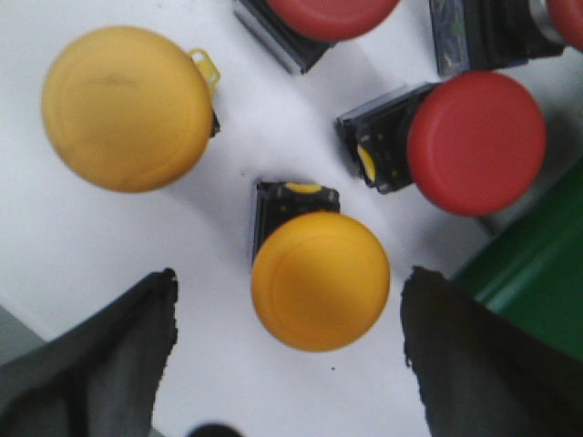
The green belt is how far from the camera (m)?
0.14 meters
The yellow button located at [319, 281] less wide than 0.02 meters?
No
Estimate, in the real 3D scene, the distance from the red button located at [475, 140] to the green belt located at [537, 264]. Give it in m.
0.05 meters
